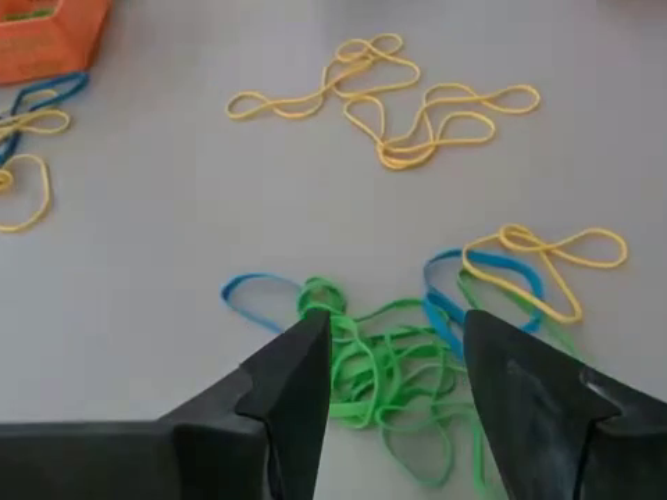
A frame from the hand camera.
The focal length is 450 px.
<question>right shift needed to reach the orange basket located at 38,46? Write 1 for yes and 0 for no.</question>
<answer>0</answer>
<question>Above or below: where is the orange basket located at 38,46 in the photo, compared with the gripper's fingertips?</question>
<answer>In the photo, the orange basket located at 38,46 is above the gripper's fingertips.</answer>
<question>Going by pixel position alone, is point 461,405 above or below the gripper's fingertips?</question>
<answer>Point 461,405 appears below the gripper's fingertips in the photo.</answer>
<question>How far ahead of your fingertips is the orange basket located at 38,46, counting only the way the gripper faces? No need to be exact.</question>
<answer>0.32m ahead.</answer>
